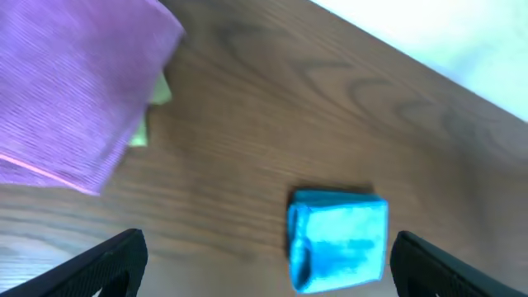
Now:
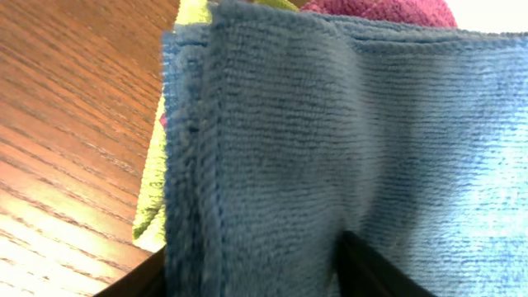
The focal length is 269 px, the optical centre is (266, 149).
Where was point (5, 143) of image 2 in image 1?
out of view
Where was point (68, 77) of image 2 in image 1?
out of view
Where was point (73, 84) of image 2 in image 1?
out of view
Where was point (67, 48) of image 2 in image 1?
out of view
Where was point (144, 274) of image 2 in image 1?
on the gripper
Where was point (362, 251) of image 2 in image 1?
on the gripper
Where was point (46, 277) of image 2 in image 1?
out of view
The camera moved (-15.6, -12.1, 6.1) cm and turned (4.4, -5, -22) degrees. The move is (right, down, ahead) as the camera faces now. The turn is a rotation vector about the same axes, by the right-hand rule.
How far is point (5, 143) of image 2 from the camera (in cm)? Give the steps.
In image 1: out of view, so can't triangulate
Estimated depth ≈ 13.0 cm
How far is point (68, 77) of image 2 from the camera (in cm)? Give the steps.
In image 1: out of view, so can't triangulate
Estimated depth ≈ 13.8 cm
